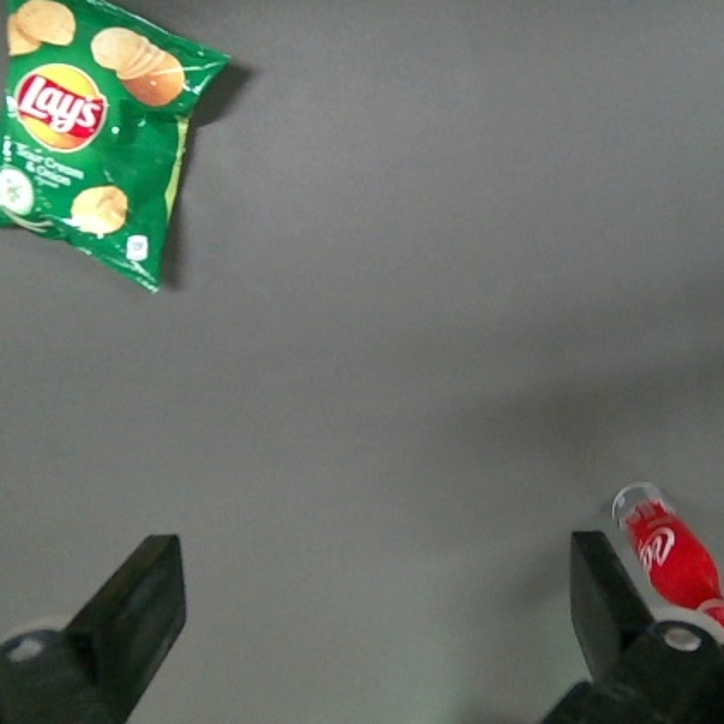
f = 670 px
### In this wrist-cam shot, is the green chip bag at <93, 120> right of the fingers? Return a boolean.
false

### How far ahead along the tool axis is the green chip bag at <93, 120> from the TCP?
14 inches

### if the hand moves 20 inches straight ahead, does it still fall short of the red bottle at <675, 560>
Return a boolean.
false

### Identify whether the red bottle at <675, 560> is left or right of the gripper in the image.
right

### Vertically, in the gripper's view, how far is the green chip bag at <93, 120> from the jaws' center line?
up: 6 inches

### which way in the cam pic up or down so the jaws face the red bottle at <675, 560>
down

